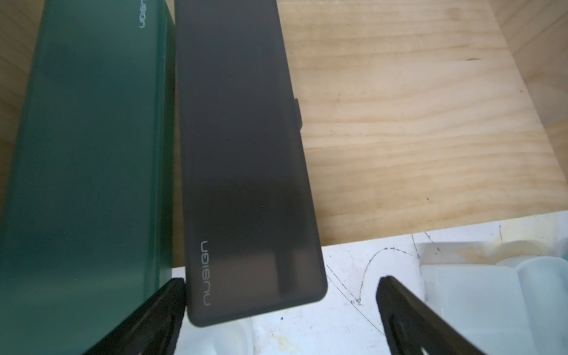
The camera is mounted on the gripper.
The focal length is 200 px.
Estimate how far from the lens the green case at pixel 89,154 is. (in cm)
10.4 centimetres
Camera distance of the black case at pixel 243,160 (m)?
0.110 metres
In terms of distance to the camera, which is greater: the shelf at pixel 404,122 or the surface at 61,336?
The shelf at pixel 404,122
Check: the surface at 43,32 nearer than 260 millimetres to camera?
Yes
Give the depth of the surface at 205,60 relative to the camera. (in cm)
12.1 centimetres
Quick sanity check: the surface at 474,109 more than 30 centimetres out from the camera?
No
